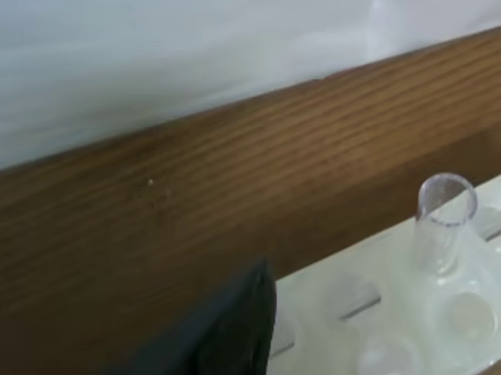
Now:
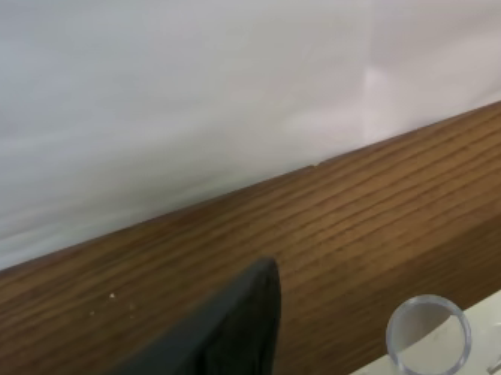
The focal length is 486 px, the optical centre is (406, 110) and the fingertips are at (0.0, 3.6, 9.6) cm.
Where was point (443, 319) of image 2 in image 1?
[460, 191]
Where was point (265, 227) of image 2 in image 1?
[279, 130]
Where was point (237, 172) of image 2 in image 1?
[250, 82]
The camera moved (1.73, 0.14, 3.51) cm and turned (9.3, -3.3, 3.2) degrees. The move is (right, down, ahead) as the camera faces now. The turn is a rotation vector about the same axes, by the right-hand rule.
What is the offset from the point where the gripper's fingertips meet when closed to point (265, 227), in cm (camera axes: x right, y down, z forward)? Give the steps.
Match in image 1: (279, 130)
Lens distortion: small
Without the rotation = (279, 130) rotated by (-9.3, 3.3, -3.2) degrees = (310, 216)
Disparity in x = 310 - 265 = 45 px
Pixels from centre = 310 - 406 = -96 px
Depth = (focal length * move right - pixels from centre * move ahead) / disparity = (486 * 1.73 - (-96) * 3.51) / 45 = (840.78 - (-336.96)) / 45 = 1177.74 / 45 = 26.2 cm
Right of the camera = (x - centre x) * depth / focal length = (265 - 406) * 26.2 / 486 = -7.6 cm
Down from the camera = (y - centre y) * depth / focal length = (227 - 110) * 26.2 / 486 = 6.3 cm
From the fingertips = (right, down, depth) - fingertips = (-7.6, 6.3, 26.2) - (0.0, 3.6, 9.6) = (-7.6, 2.7, 16.6) cm
Between the fingers? no
